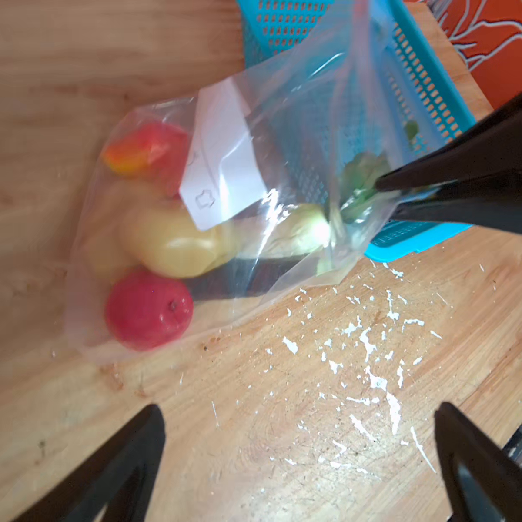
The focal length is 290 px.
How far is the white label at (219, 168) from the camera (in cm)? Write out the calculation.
Real size ~ 8.1 cm
Opposite edges: (208, 86), (227, 219)
Apparent size = sqrt((227 - 208)**2 + (219 - 86)**2) = 134 px
Depth = focal length * real size / apparent size = 290 * 8.1 / 134 = 17.5 cm
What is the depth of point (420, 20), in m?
0.65
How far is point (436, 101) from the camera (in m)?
0.41
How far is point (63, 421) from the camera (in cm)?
23.4
